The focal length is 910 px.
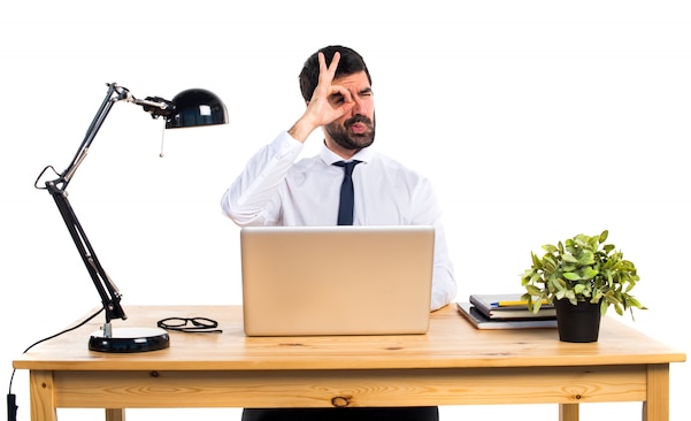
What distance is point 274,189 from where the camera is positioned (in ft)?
9.75

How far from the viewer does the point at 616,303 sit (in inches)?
94.1

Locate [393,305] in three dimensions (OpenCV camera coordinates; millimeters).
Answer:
(130, 255, 2460)

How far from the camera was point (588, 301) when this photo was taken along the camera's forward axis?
239 centimetres

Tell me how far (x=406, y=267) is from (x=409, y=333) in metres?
0.20

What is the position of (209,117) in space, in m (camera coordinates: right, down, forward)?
(-0.37, -0.25, 2.49)

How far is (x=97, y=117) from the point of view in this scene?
7.86 ft

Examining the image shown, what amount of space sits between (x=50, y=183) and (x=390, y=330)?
0.97 meters

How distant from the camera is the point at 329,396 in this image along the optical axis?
89.8 inches

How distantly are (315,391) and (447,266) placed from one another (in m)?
0.95

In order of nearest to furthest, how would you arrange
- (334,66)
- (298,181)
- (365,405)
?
(365,405) < (334,66) < (298,181)

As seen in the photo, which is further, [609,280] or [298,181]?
[298,181]

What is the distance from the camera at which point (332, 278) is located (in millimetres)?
2412

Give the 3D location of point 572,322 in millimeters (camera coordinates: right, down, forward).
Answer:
(595, 294, 2402)

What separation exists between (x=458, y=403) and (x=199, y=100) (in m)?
1.06

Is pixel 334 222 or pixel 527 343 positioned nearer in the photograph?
pixel 527 343

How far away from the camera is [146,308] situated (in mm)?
2951

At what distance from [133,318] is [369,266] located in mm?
812

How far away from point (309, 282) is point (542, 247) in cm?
64

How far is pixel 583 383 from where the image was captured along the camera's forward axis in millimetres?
2303

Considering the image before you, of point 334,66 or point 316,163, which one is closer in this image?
point 334,66

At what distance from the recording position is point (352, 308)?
245cm

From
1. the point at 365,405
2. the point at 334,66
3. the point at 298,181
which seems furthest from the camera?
the point at 298,181
